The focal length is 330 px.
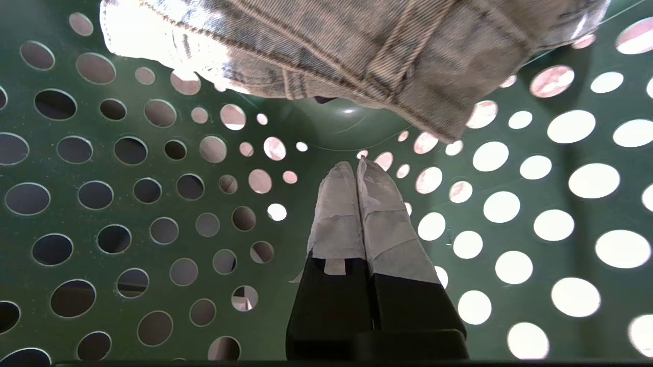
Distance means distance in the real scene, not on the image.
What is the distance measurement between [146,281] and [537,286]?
0.594ft

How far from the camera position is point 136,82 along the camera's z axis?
192 mm

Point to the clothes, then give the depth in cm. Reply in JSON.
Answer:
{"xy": [356, 51], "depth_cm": 10.5}

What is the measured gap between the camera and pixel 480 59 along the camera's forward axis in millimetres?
100

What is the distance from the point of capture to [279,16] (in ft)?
0.353

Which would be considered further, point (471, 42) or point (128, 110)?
point (128, 110)

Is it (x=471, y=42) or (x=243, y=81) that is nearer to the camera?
(x=471, y=42)

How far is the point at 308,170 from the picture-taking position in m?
0.256

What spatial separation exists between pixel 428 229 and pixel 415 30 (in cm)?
11.3

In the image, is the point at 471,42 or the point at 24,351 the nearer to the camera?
the point at 471,42

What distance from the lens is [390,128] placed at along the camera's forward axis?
238 millimetres

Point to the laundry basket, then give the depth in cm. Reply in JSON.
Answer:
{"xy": [153, 203], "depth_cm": 18.0}

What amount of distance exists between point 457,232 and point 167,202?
15.9 cm

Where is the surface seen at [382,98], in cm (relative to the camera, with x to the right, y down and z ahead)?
(1.8, -2.8, 10.9)

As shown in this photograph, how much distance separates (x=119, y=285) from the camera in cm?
15.9

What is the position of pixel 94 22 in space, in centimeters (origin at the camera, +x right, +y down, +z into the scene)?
(-13.0, -9.0, 18.1)

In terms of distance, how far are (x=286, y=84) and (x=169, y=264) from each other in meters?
0.115

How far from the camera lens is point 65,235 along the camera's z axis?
15.1 centimetres

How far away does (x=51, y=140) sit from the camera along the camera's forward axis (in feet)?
0.515
